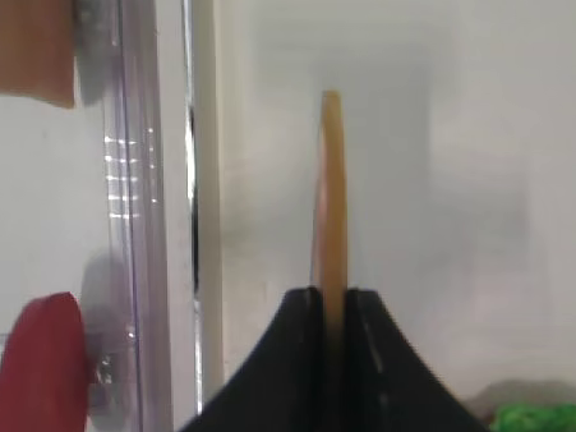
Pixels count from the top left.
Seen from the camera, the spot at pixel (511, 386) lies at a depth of 0.291 m.
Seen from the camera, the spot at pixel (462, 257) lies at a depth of 0.279 m.
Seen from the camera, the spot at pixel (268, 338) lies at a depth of 0.098 m.
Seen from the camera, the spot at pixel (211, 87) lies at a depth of 0.260 m.
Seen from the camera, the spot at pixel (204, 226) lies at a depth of 0.267 m.
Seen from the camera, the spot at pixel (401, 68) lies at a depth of 0.265 m.
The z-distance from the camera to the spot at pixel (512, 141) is 0.272 m.
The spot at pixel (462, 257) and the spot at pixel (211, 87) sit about 0.133 m from each other.
